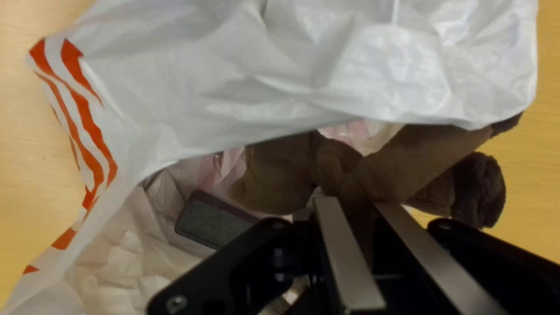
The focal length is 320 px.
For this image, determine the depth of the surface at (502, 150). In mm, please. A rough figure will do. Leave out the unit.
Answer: 427
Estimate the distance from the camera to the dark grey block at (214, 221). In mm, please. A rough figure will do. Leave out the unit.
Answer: 386
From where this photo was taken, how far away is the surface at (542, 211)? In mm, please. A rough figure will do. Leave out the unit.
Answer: 459
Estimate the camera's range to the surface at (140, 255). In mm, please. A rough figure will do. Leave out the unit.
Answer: 383
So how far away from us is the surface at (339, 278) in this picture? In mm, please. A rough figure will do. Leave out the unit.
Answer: 83
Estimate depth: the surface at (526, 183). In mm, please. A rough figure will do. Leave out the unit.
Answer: 444
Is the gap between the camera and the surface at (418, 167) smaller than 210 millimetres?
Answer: yes
